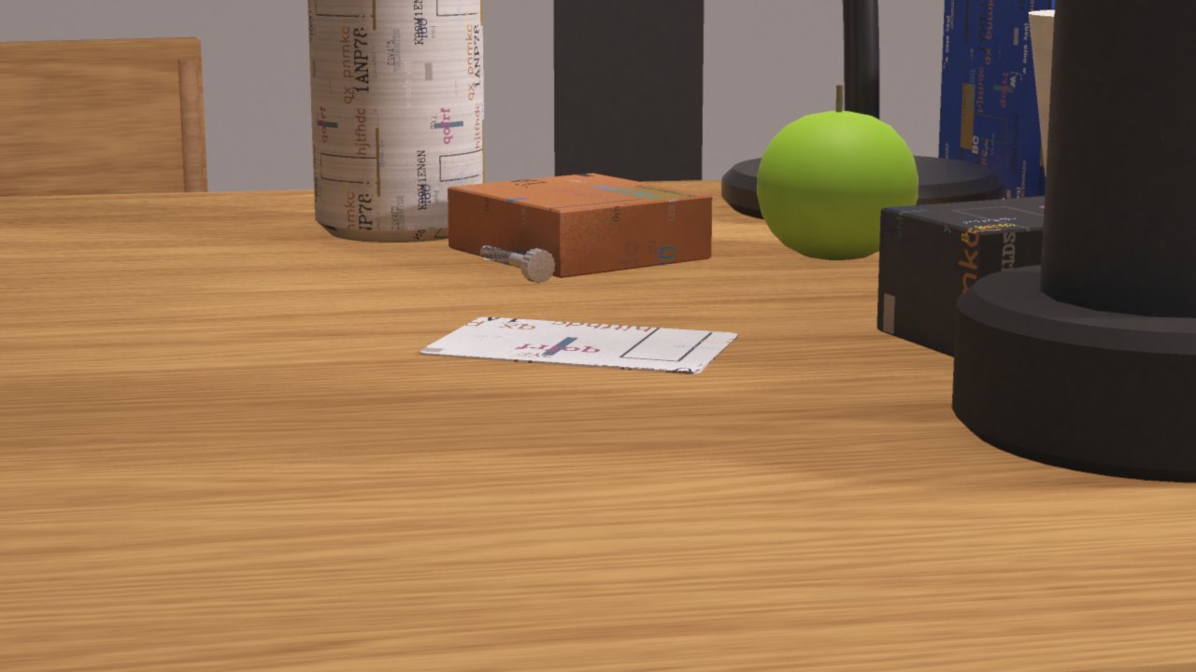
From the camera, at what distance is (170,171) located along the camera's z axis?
2.670 m

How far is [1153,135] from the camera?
426 mm

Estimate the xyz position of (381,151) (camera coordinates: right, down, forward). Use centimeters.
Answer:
(-8.5, -7.3, 73.2)

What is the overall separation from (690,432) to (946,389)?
0.279ft

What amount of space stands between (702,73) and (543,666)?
3504mm

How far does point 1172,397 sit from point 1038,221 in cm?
13.9

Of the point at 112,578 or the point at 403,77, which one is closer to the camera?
the point at 112,578

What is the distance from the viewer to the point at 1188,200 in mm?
427

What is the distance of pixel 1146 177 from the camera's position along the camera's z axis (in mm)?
428

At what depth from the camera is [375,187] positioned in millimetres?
736

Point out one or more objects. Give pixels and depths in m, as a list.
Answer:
- bolt (529, 263): 0.657 m

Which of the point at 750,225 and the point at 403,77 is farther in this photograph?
the point at 750,225

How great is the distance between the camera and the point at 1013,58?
84.9 centimetres

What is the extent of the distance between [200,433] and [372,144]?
0.285 m

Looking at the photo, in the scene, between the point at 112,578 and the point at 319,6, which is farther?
the point at 319,6

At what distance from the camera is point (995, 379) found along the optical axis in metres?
0.443

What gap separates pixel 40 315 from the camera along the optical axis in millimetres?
607

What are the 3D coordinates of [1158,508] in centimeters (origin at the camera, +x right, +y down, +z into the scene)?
(12.2, 3.8, 40.5)
